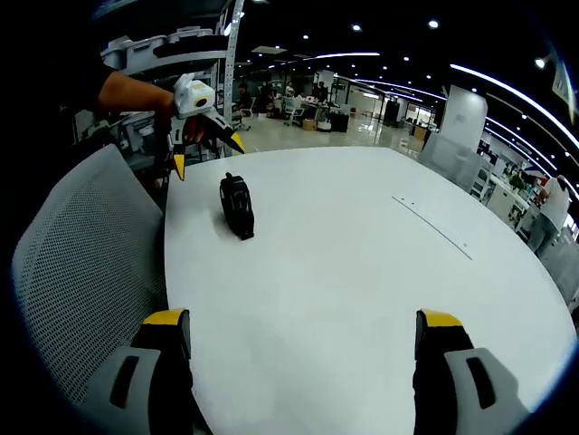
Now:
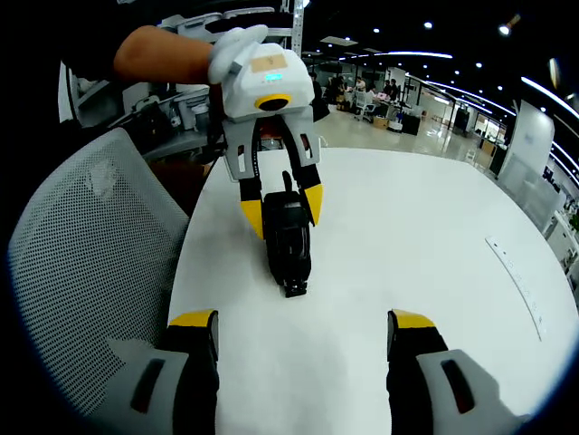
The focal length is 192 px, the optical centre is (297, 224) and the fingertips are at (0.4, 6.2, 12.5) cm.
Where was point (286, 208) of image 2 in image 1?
[234, 183]
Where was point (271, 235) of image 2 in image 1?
[229, 203]
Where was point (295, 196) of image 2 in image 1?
[238, 177]
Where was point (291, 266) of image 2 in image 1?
[243, 219]
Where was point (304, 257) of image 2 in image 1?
[249, 211]
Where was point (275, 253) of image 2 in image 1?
[232, 211]
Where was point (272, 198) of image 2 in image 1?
[225, 181]
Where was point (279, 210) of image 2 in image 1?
[230, 184]
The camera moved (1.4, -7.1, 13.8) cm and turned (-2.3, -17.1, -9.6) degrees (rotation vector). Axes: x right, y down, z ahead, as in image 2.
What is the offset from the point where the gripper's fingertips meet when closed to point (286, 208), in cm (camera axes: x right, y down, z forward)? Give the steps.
Match in image 1: (234, 183)
Lens distortion: too large to triangulate
Estimated depth ≈ 18.6 cm
Right of the camera = (x - centre x) * depth / focal length = (286 - 297) * 18.6 / 192 = -1.1 cm
Down from the camera = (y - centre y) * depth / focal length = (208 - 224) * 18.6 / 192 = -1.6 cm
Offset = (right, down, depth) - fingertips = (-1.1, -1.6, 18.6) - (0.4, 6.2, 12.5) = (-1.5, -7.8, 6.1) cm
Between the fingers? no
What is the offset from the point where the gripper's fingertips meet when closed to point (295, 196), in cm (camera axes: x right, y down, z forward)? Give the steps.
Match in image 1: (238, 177)
Lens distortion: too large to triangulate
Estimated depth ≈ 20.0 cm
Right of the camera = (x - centre x) * depth / focal length = (295 - 297) * 20.0 / 192 = -0.2 cm
Down from the camera = (y - centre y) * depth / focal length = (196 - 224) * 20.0 / 192 = -2.9 cm
Offset = (right, down, depth) - fingertips = (-0.2, -2.9, 20.0) - (0.4, 6.2, 12.5) = (-0.6, -9.1, 7.5) cm
Between the fingers? no
